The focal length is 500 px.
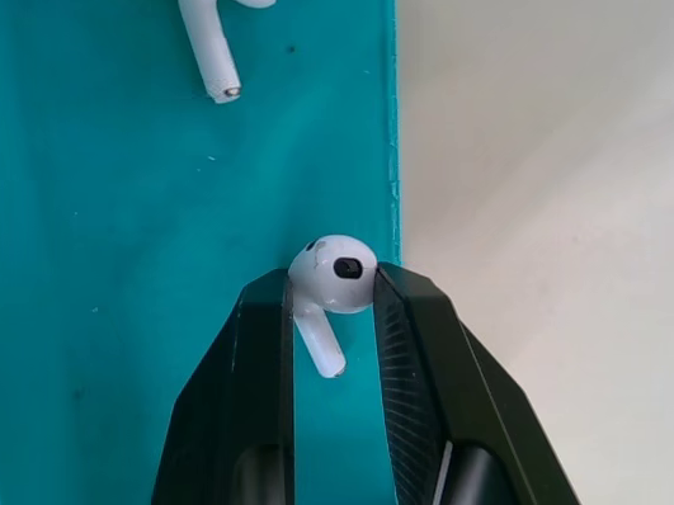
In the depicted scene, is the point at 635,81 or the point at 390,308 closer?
the point at 390,308

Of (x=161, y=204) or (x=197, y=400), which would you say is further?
(x=161, y=204)

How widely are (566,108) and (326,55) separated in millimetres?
62

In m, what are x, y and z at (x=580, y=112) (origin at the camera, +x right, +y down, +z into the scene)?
(0.060, -0.035, 0.127)

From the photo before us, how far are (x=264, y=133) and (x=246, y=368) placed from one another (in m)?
0.06

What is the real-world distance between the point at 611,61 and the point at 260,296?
4.20 inches

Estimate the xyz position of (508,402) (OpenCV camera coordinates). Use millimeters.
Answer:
(22, 19, 65)

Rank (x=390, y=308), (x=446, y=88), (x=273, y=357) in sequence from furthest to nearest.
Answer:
(x=446, y=88) > (x=390, y=308) > (x=273, y=357)

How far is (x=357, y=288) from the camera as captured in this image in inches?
3.80

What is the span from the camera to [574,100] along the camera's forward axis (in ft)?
0.41

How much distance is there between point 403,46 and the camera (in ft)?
0.37

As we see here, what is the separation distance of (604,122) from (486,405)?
0.318 feet

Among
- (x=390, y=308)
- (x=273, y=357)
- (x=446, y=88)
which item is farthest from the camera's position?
(x=446, y=88)

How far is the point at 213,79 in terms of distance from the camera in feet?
0.31

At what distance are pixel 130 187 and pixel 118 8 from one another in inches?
1.41

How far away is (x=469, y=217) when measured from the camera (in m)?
0.13

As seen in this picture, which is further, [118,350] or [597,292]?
[597,292]

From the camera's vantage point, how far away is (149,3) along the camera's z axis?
9.7 centimetres

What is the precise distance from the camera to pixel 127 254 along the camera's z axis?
10.6 cm

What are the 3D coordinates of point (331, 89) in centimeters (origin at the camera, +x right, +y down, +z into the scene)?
(-0.1, -3.5, 10.8)

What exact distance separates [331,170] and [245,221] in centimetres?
2.2

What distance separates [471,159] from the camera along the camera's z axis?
0.12 metres

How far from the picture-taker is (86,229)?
103mm
